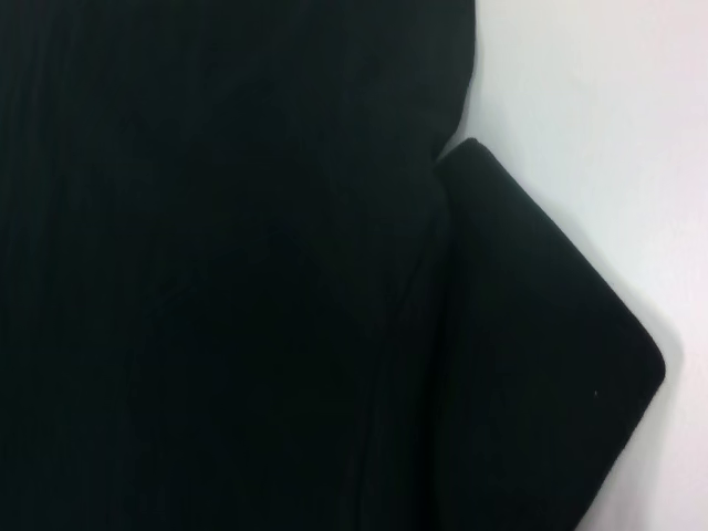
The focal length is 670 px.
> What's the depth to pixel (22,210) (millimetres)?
347
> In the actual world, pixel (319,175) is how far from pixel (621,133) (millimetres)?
116
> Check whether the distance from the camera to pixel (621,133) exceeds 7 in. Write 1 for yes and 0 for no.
1
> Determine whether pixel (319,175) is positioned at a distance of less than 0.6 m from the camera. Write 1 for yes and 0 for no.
1
